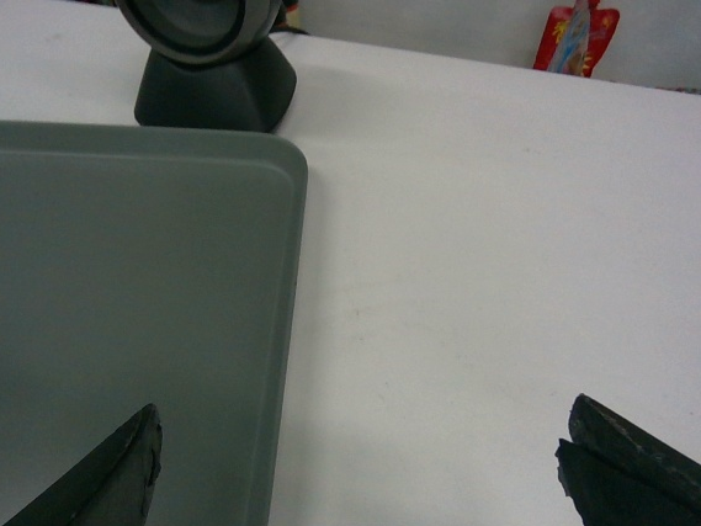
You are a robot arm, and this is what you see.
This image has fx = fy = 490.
Lining my fingers up with the tray takes a sideways move of 11.9 cm to the left.
The tray lies ahead of the gripper tips, along the gripper axis, by 14.8 cm.
